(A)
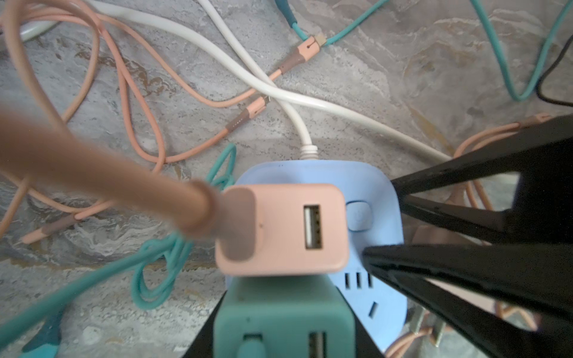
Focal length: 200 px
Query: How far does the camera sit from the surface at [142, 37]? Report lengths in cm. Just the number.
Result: 14.3
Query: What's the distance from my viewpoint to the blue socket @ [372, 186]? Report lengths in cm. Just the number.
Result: 11.1
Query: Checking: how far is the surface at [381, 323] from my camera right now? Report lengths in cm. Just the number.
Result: 10.6
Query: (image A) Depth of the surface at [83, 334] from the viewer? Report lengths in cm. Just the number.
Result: 12.1
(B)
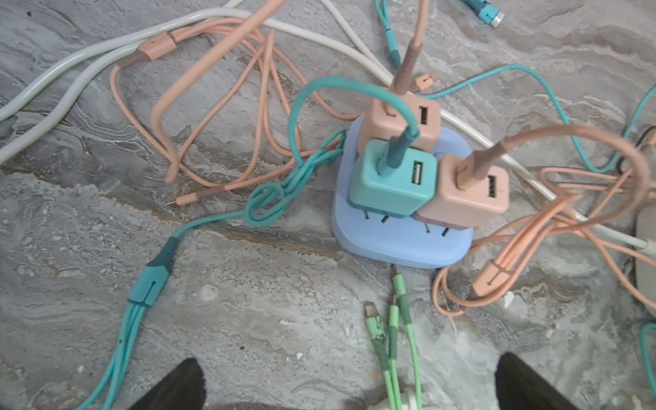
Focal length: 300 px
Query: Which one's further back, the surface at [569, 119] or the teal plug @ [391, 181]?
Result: surface at [569, 119]
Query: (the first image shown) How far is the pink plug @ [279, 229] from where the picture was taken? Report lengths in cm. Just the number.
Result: 5.9
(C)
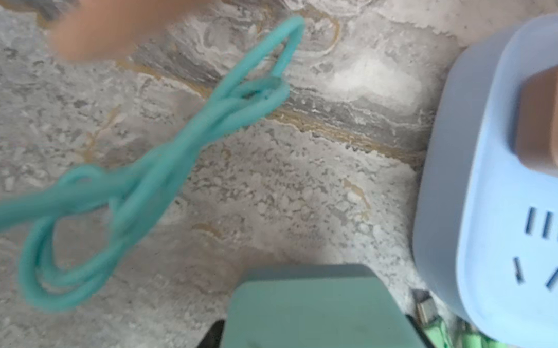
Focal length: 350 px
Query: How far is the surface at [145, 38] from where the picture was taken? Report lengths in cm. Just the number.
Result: 10.9
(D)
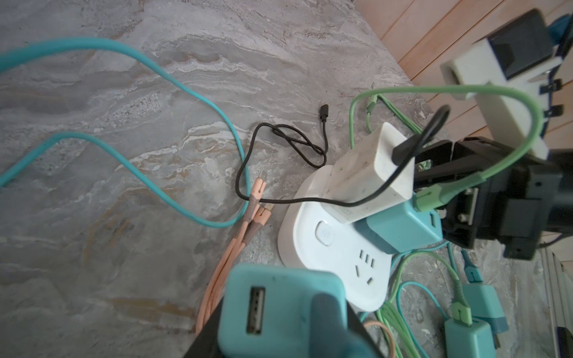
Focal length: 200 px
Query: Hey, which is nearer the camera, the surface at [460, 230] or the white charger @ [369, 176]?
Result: white charger @ [369, 176]
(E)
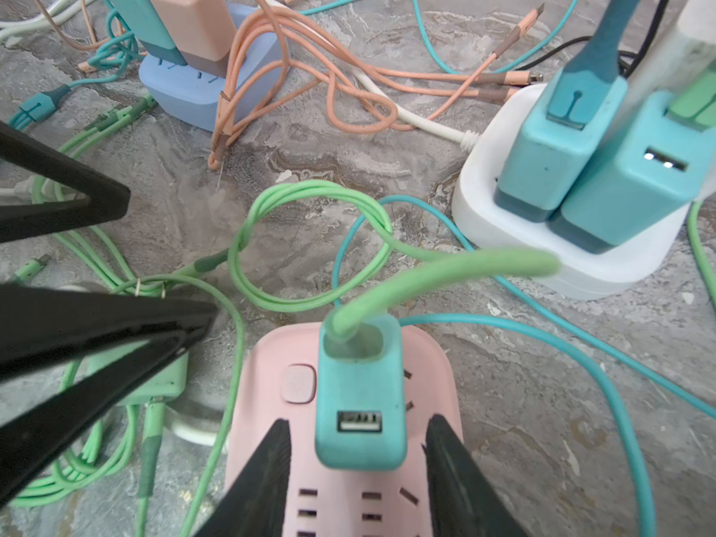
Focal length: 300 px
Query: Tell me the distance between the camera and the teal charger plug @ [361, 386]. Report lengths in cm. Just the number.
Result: 8.6
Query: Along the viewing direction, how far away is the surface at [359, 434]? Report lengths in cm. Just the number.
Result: 8.2
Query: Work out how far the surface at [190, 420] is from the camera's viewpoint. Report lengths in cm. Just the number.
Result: 16.2
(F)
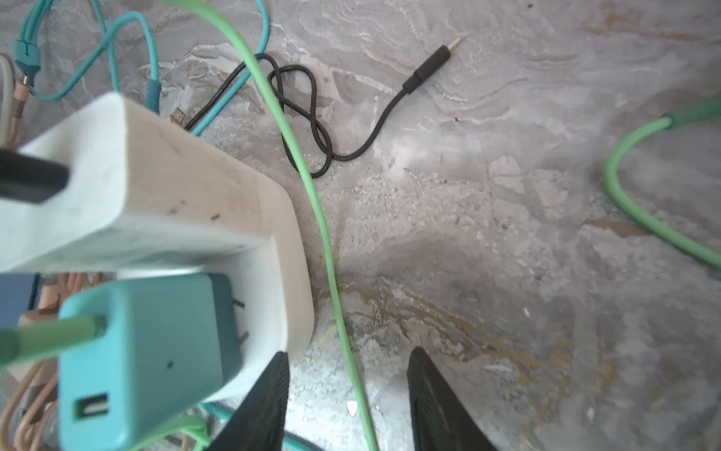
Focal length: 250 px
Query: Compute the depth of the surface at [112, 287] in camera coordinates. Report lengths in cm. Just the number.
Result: 6.9
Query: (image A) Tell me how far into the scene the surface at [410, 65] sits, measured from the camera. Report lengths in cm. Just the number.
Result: 15.8
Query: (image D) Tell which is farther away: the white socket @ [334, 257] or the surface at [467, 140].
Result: surface at [467, 140]
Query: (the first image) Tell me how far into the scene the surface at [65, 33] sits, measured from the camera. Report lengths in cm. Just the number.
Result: 13.9
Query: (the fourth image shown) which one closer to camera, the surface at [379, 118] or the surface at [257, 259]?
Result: surface at [257, 259]
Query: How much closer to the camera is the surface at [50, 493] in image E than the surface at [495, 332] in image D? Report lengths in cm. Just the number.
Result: 6.3
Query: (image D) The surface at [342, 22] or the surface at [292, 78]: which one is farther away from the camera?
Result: surface at [342, 22]
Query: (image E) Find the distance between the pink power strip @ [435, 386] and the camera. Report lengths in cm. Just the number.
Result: 12.7
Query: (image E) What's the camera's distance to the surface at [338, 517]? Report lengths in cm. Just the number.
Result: 11.6
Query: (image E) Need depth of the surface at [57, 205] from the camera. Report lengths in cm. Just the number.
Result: 12.3
